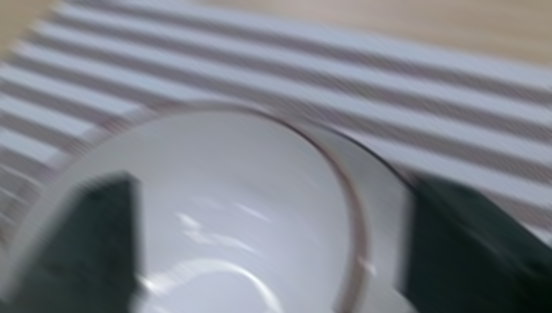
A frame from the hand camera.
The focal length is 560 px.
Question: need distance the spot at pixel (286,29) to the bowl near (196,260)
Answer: About 0.166 metres.

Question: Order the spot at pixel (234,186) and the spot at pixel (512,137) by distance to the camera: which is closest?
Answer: The spot at pixel (234,186).

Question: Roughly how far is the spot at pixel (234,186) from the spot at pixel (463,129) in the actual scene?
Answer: About 0.124 metres.

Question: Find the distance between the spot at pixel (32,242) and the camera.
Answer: About 0.183 metres.

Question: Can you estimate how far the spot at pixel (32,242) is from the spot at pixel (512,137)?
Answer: About 0.212 metres.

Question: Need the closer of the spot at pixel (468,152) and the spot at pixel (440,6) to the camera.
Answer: The spot at pixel (468,152).

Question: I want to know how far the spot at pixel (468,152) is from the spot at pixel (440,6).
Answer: About 0.111 metres.

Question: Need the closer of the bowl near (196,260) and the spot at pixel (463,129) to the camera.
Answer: The bowl near (196,260).

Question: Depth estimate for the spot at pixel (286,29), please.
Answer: About 0.342 metres.

